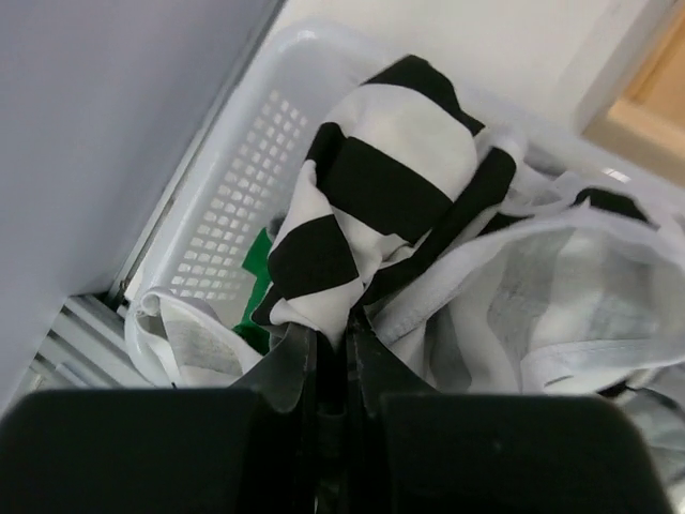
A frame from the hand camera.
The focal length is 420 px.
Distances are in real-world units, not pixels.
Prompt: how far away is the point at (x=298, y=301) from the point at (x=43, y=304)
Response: 39.1 cm or so.

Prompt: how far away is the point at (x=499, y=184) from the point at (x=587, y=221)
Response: 3.6 cm or so.

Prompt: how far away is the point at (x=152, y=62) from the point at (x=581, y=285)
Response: 35.4 cm or so.

